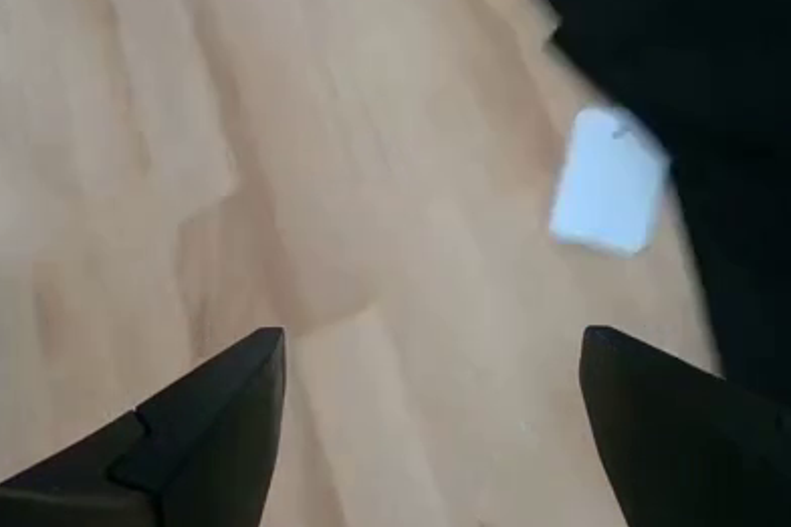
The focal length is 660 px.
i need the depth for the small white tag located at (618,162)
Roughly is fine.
The range from the camera to the small white tag located at (618,162) is 25 centimeters.

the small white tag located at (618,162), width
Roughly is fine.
In reality, the small white tag located at (618,162) is 4 centimeters wide.

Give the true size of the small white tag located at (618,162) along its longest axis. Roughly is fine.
A ruler laid along the small white tag located at (618,162) would read about 5 centimeters.

